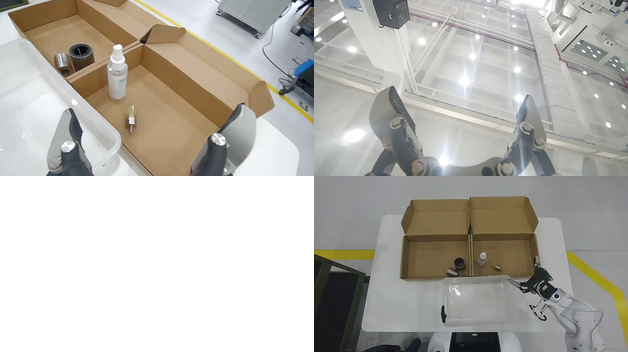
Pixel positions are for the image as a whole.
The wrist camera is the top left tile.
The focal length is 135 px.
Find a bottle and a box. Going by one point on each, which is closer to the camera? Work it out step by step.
Bottle: at (116, 74), depth ≈ 25.7 cm
Box: at (188, 69), depth ≈ 35.0 cm
Compare the depths: 25.7 < 35.0
Closer to the camera: bottle
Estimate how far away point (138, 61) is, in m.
0.389
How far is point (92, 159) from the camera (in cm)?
25.6
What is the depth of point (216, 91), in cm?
32.1
